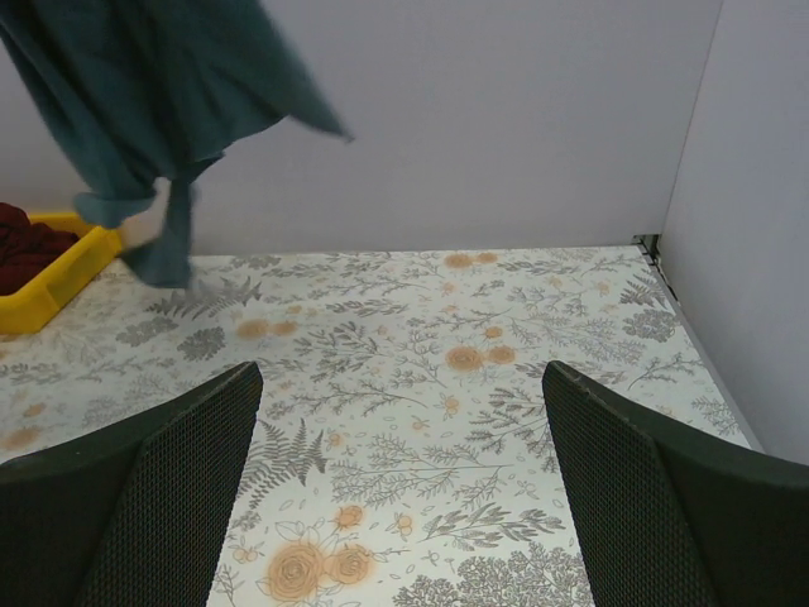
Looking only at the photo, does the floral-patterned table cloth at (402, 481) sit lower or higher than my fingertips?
lower
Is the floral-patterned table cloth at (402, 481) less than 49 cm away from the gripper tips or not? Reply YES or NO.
YES
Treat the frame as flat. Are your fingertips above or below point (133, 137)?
below
